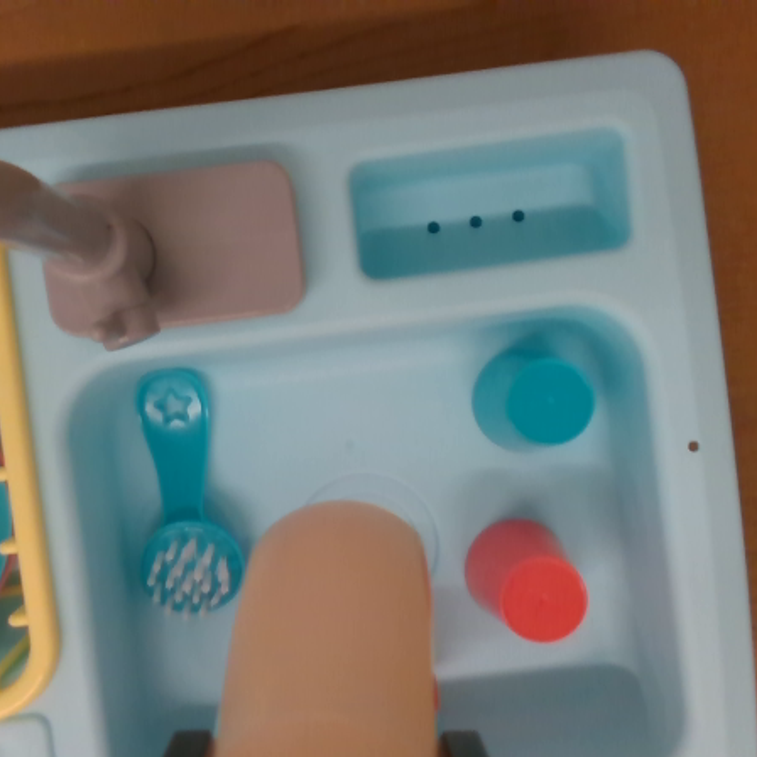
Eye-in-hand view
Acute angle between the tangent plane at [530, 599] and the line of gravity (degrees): 86
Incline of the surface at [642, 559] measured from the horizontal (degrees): 86
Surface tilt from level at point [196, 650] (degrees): 4
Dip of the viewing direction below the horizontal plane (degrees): 88
